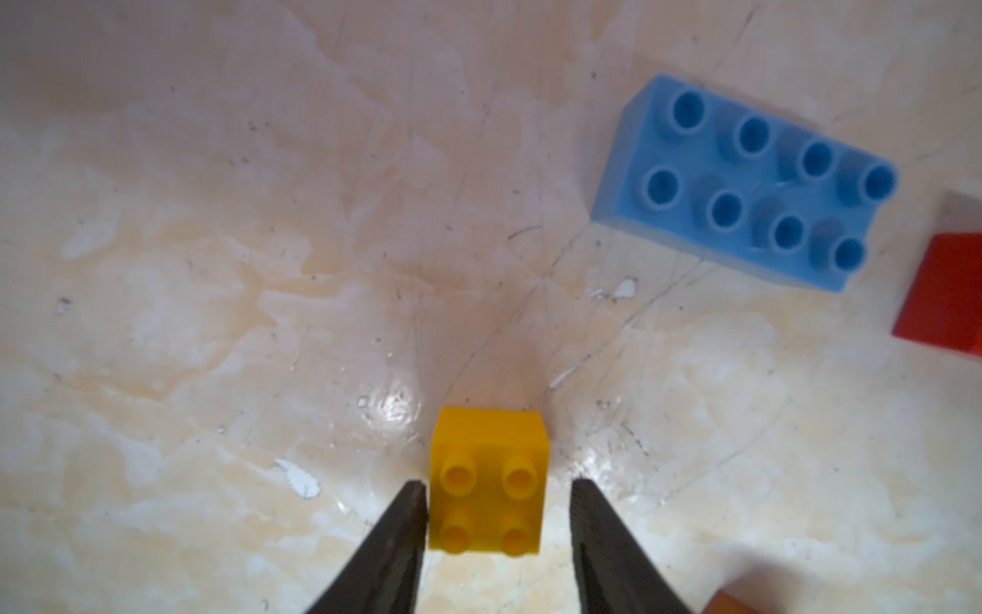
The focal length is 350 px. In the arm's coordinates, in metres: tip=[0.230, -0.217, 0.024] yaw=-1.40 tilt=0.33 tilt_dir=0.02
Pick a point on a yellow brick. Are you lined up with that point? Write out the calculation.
Yellow brick: at (489, 461)
Where the gripper would land: (497, 499)
Error right in the image ≈ -0.002 m
Error up in the image ≈ 0.013 m
Image right, in the arm's axes = (cos(yaw), sin(yaw)) = (cos(-1.40), sin(-1.40)) = (0.170, -0.985)
Image up, in the arm's axes = (-sin(yaw), cos(yaw)) = (0.985, 0.170)
Move = error right × image right + error up × image up = -0.002 × (0.170, -0.985) + 0.013 × (0.985, 0.170) = (0.012, 0.004) m
Target = tip + move = (0.230, -0.217) + (0.012, 0.004) = (0.242, -0.213) m
Distance to move = √(0.012² + 0.004²) = 0.013 m
Lined up (within 0.02 m)? 0.013 < 0.02, so yes
